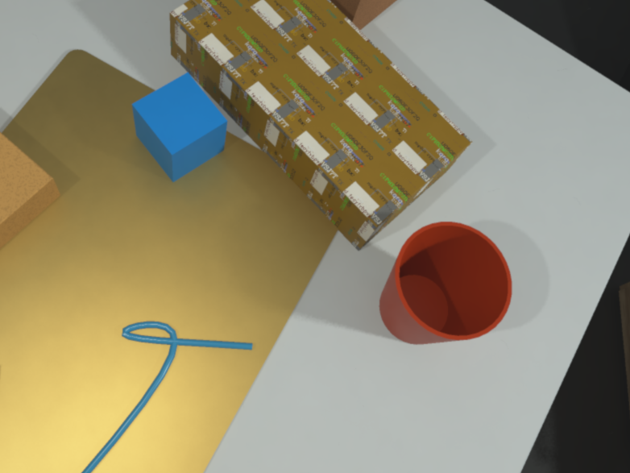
Q: Can you measure the cup at (445, 286) to the cube at (180, 126)?
A: 24.4 centimetres
Q: At what distance from the camera does the cube at (180, 126) appear?
A: 51.6 centimetres
Q: What is the distance between the camera and the box at (318, 103)?
A: 53.7 centimetres
Q: In terms of depth, which comes first from the camera: the cup at (445, 286) or the spot at pixel (114, 435)?
A: The spot at pixel (114, 435)
Q: Now find how far the spot at pixel (524, 258) is from the box at (318, 103).
A: 22.2 centimetres
Q: Tell me the distance from the viewpoint to the spot at pixel (483, 280).
A: 51.2 centimetres
